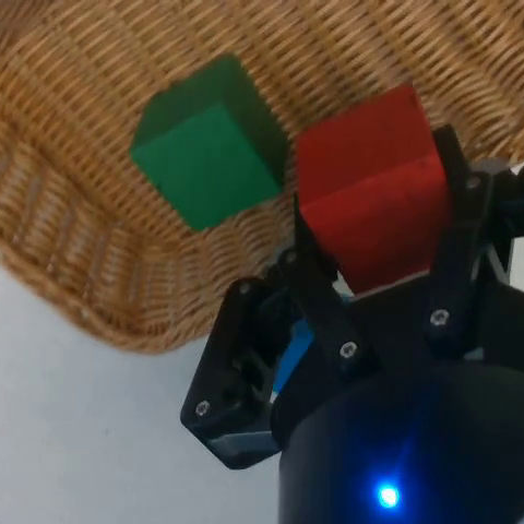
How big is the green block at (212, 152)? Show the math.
True size ≈ 7.0 cm
Endpoints: (170, 87), (248, 208)
Size in pixels = √((248 − 170)² + (208 − 87)²) = 144 px
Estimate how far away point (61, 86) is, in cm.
32.5
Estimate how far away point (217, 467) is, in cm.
53.4
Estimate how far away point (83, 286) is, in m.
0.348
